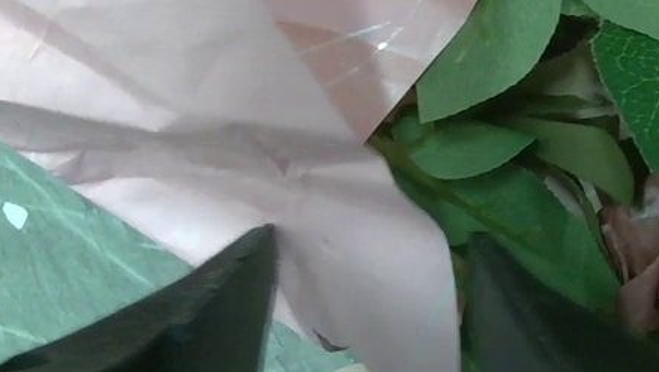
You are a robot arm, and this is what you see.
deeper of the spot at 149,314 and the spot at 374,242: The spot at 374,242
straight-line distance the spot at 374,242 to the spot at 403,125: 1.0in
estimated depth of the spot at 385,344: 5.5in
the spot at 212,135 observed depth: 5.7in
